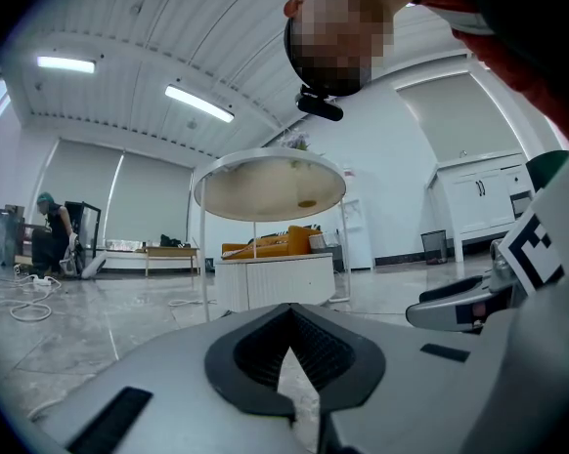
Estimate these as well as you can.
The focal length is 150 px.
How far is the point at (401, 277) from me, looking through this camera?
2.4ft
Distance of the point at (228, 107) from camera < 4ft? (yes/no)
no
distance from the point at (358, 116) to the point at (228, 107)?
7.3ft
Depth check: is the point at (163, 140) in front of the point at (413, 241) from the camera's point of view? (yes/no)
no
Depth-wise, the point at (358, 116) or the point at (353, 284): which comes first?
the point at (353, 284)
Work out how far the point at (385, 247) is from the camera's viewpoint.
4.9ft
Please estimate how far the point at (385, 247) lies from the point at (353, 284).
3.3ft
